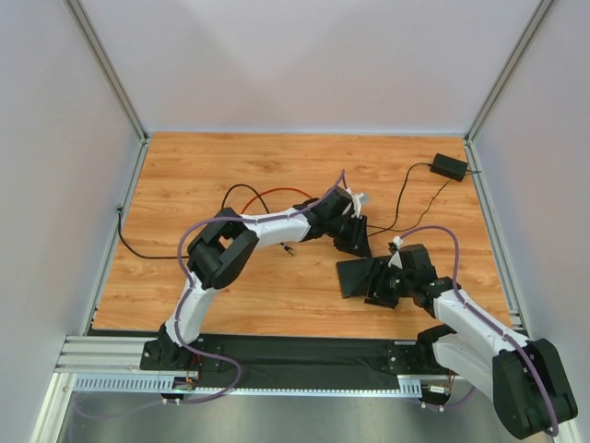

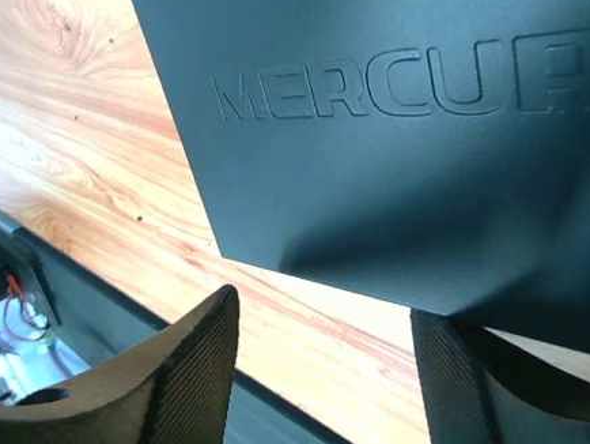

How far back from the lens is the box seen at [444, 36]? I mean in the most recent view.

8.0 cm.

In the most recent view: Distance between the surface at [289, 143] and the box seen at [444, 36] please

4.7 cm.

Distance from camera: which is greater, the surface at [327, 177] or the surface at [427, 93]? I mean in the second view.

The surface at [327, 177].

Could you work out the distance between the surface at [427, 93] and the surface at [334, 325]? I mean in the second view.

11.6 cm.

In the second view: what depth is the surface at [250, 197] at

14.1 cm.

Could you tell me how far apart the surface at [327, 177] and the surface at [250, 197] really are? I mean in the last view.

3.2 cm.

